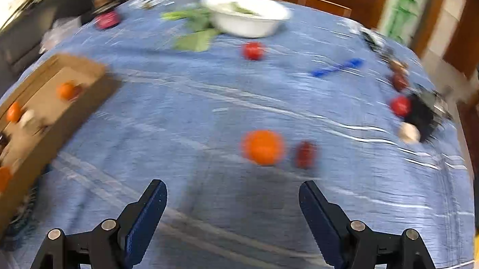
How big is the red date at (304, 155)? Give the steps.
Real size ~ 2.7 cm
Edge pixels: (303, 169), (307, 140)
Apparent size = sqrt((307 - 303)**2 + (169 - 140)**2) = 29 px
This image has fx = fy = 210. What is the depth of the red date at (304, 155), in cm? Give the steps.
Depth = focal length * real size / apparent size = 210 * 2.7 / 29 = 19.6 cm
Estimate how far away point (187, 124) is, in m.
0.215
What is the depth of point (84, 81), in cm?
26.3
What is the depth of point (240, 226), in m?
0.151
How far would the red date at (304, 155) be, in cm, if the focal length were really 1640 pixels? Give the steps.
Depth = focal length * real size / apparent size = 1640 * 2.7 / 29 = 152.7 cm
